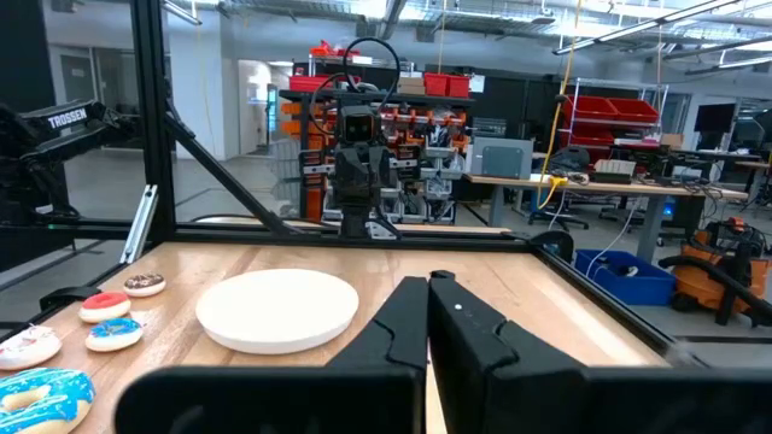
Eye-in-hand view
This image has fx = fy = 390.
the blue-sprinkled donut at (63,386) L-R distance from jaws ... left by 267 millimeters
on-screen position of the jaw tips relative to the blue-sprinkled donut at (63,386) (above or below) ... above
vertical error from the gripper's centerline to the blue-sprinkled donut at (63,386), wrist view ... down by 176 millimeters
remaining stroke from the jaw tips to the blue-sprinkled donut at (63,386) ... 143 millimeters
